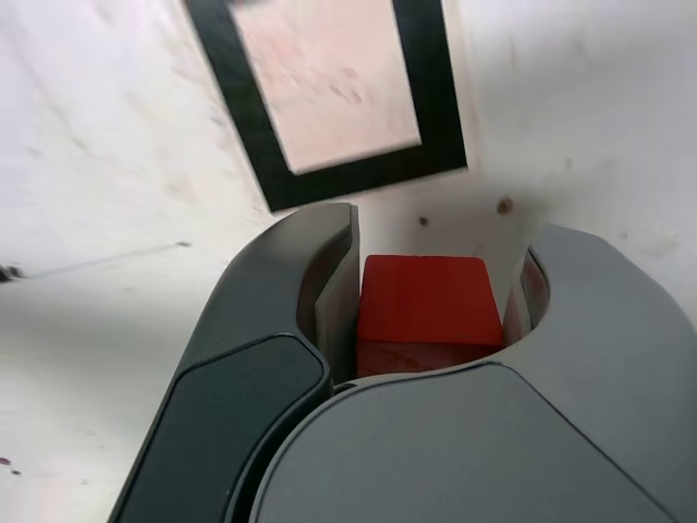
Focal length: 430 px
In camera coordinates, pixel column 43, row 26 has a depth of 175 millimetres.
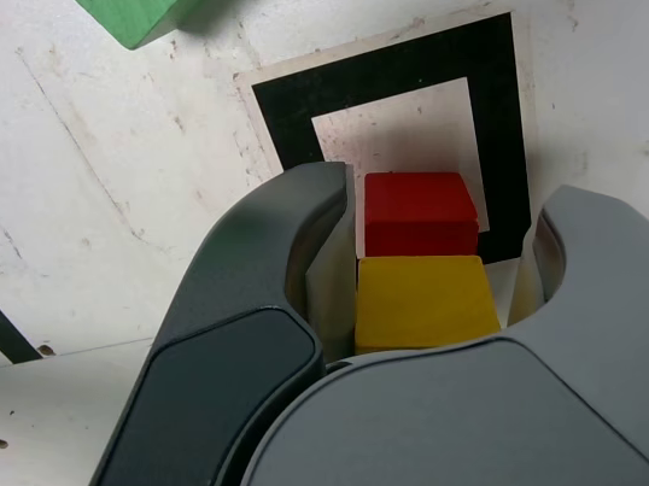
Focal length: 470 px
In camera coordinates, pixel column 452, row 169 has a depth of 191 millimetres.
